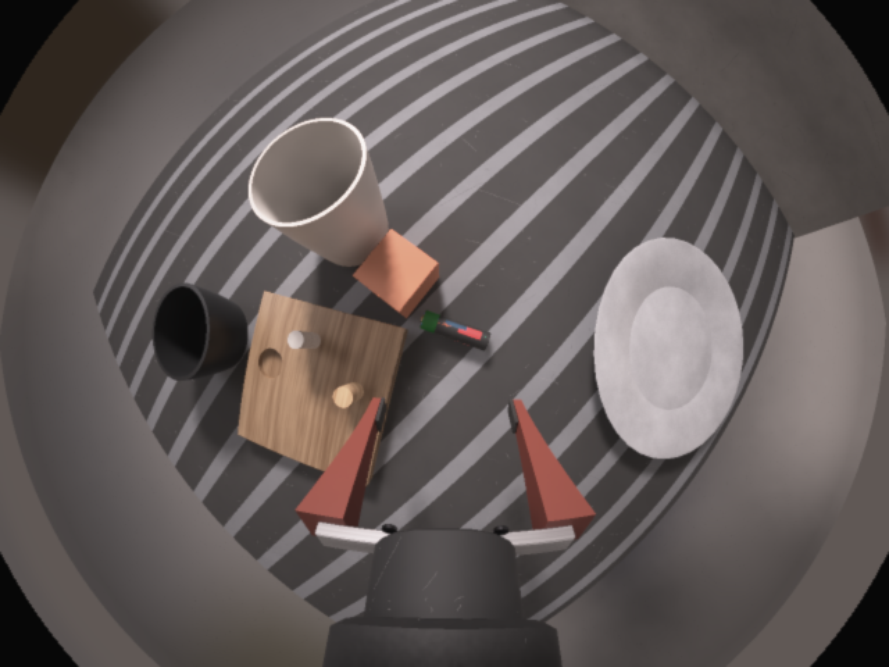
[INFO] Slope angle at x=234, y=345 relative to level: 83°
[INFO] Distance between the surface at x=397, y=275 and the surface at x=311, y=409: 0.118 metres
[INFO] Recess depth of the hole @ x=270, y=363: 0.006 metres
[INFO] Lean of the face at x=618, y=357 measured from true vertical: 70°
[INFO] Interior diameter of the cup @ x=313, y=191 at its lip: 0.066 metres
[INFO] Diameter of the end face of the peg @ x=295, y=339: 0.012 metres
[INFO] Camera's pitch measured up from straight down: 2°
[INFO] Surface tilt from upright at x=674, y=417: 68°
